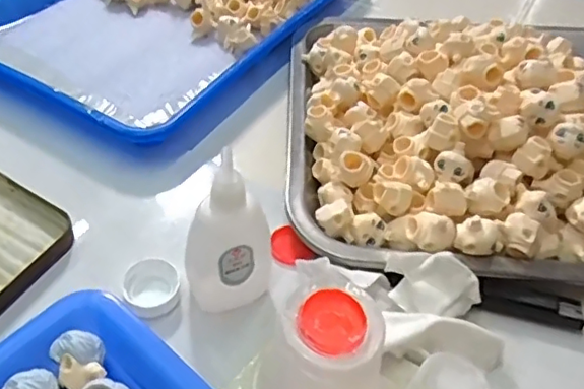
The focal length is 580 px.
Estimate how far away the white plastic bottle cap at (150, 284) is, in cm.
30.8
